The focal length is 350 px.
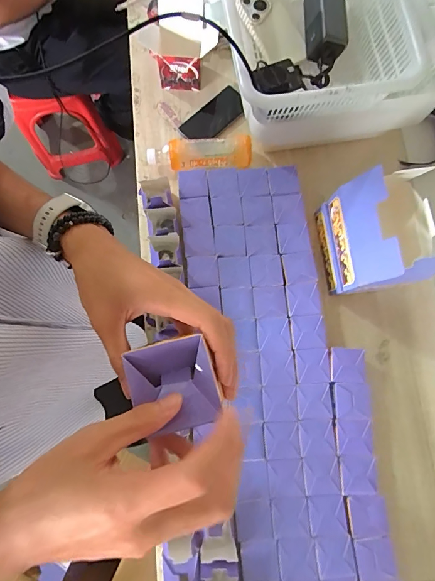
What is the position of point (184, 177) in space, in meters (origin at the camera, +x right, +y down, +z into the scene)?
(-0.069, -0.235, 0.701)

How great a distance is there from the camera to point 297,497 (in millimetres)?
624

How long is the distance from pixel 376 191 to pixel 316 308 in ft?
0.744

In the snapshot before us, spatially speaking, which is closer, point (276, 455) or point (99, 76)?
point (276, 455)

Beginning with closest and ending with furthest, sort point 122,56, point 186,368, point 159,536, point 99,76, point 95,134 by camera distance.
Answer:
point 159,536 < point 186,368 < point 122,56 < point 99,76 < point 95,134

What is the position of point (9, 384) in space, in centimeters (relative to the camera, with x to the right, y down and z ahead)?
(-18.4, 8.2, 30.4)

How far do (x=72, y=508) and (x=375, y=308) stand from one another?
2.191ft

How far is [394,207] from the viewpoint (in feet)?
1.925

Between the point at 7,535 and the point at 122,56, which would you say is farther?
the point at 122,56

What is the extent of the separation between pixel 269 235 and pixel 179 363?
47.9 cm

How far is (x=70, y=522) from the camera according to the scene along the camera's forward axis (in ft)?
0.631

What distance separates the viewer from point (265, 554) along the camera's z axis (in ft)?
1.990

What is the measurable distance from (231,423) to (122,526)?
7.6 cm

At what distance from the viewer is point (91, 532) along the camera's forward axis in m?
0.191

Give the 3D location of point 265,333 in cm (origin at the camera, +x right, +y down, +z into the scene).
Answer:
(8.7, 7.6, 66.0)

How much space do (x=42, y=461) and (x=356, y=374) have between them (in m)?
0.563

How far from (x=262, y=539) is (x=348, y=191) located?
60.2 centimetres

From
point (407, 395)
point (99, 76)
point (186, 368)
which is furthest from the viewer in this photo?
point (99, 76)

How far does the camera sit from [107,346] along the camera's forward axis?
259mm

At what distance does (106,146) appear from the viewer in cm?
144.7

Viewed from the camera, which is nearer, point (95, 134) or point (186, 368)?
point (186, 368)

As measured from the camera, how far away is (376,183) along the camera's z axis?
556 mm

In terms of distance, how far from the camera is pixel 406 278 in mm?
593
